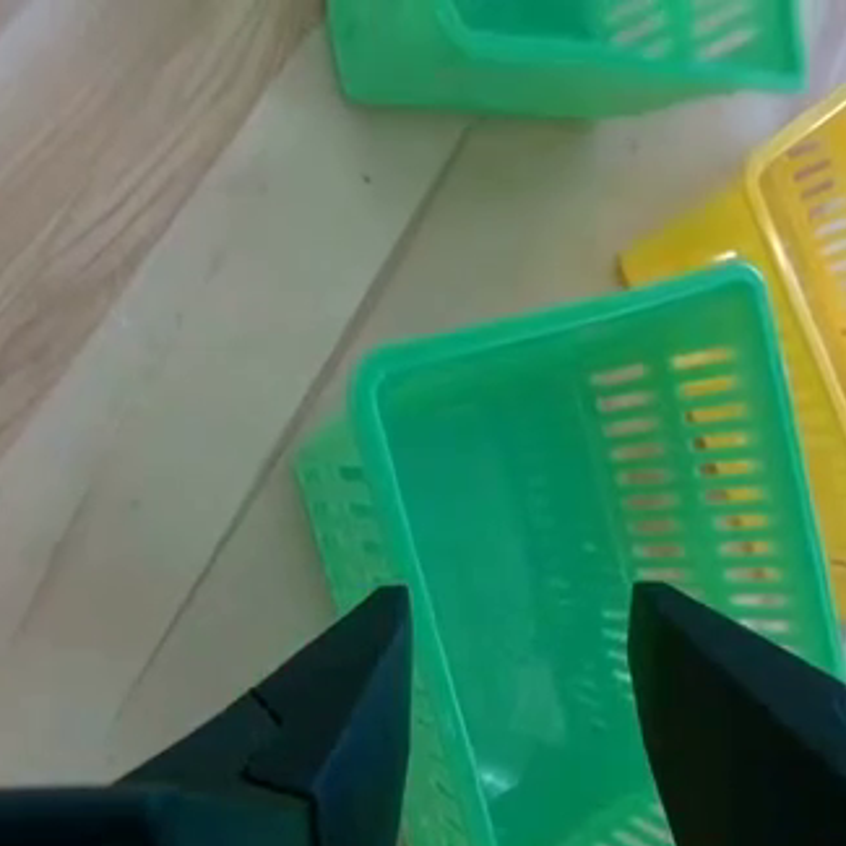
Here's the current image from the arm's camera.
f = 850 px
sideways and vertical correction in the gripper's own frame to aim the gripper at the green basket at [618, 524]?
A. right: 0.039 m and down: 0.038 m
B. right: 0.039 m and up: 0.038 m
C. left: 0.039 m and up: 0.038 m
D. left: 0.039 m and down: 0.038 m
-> A. right: 0.039 m and down: 0.038 m
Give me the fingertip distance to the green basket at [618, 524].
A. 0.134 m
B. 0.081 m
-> A. 0.134 m
